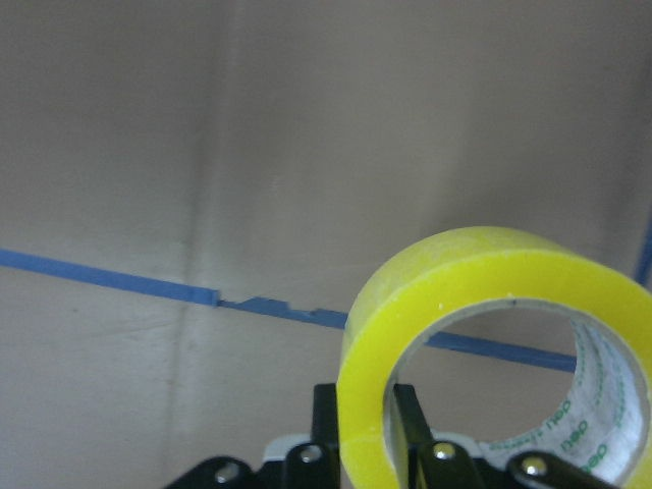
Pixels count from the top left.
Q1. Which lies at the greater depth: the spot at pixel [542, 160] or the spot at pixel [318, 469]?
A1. The spot at pixel [542, 160] sits farther back.

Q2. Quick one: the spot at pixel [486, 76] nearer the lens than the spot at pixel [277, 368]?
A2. yep

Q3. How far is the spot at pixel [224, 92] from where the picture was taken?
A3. I'd estimate 24.9 cm.

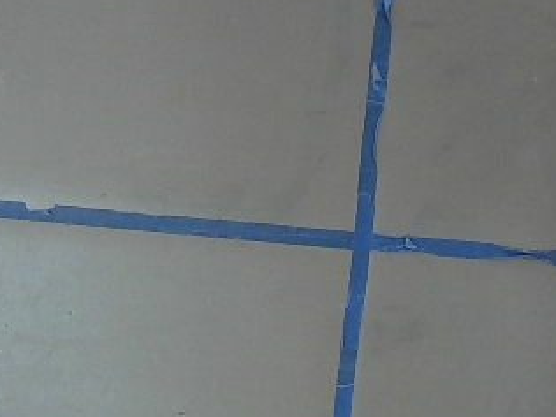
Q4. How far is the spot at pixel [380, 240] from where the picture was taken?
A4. I'd estimate 45.8 cm.

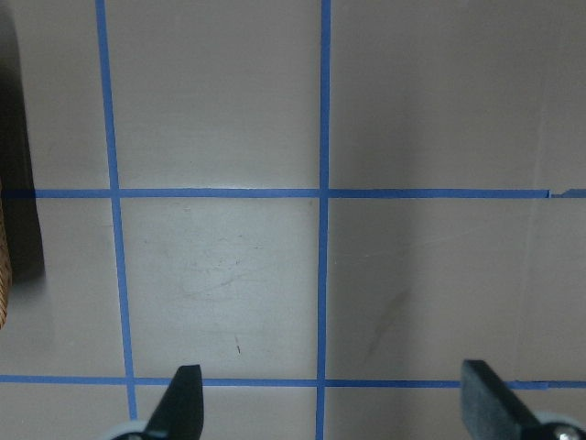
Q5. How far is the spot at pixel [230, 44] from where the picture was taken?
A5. I'd estimate 45.1 cm.

